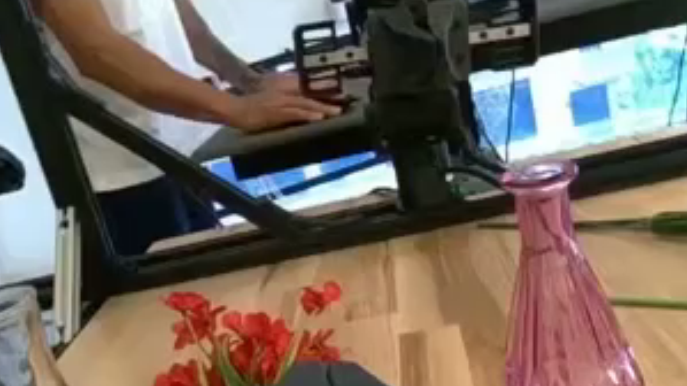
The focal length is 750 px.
(1) Check whether the distance from the camera to the surface at x=600, y=166 exceeds 48 centimetres. Reply YES or NO.
Solution: YES.
(2) Can you tell if the surface at x=99, y=288 is more than 40 centimetres away from the camera? Reply YES or NO.
Solution: YES.
(3) How much more depth does the surface at x=58, y=127 have than the surface at x=421, y=37 (centimetres)? Digits only.
Solution: 20.9
(4) What's the depth of the surface at x=230, y=299 in this frame (centimetres)? Digits only.
Solution: 69.9
(5) The surface at x=423, y=125 is how far from the camera (centimetres)? Digits only.
Solution: 73.0
(6) Estimate how far from the lens the surface at x=336, y=295 is. Report lengths in centimetres. Digits only.
Solution: 64.0
